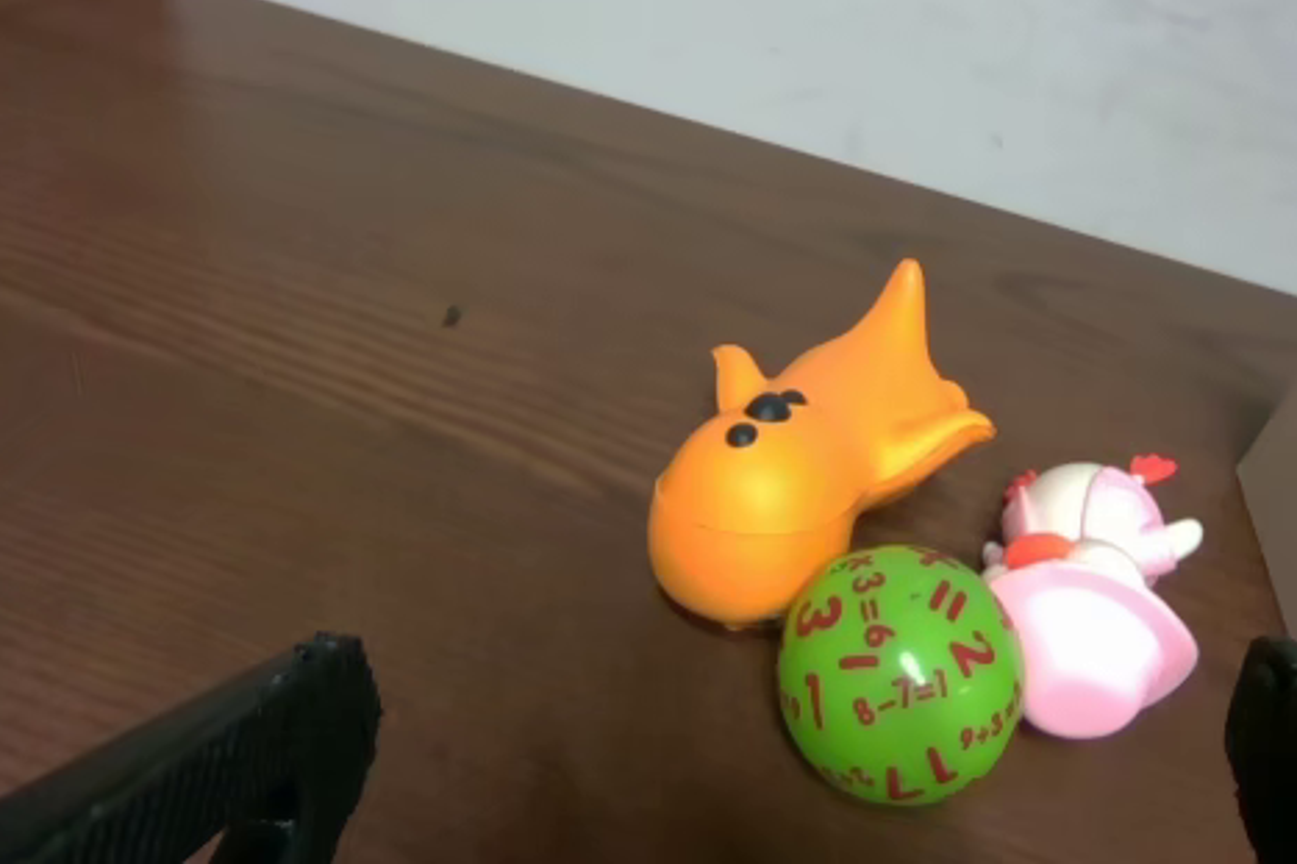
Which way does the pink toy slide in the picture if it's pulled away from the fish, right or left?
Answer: Right
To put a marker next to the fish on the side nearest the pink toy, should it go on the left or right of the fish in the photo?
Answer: Right
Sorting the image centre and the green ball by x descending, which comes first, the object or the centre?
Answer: The object
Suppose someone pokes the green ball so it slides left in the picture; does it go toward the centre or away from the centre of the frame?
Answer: Toward the centre
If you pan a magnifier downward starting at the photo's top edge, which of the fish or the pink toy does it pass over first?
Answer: The fish
